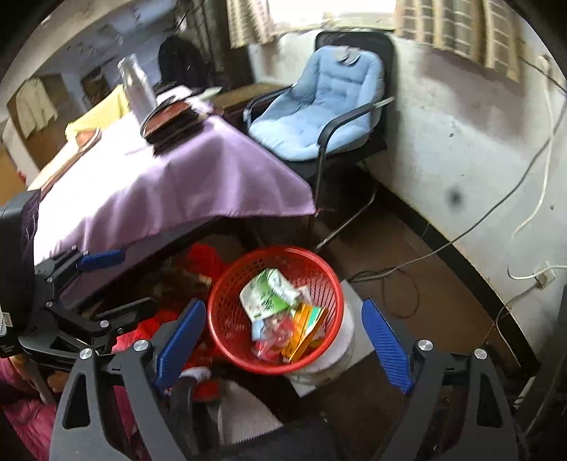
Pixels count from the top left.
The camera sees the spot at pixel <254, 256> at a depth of 0.374 m.
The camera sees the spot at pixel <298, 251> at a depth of 0.358 m.
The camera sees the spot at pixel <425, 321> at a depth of 0.729 m.
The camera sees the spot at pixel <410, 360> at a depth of 0.064 m.
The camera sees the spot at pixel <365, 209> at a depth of 1.112 m.
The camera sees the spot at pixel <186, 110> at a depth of 0.217 m.
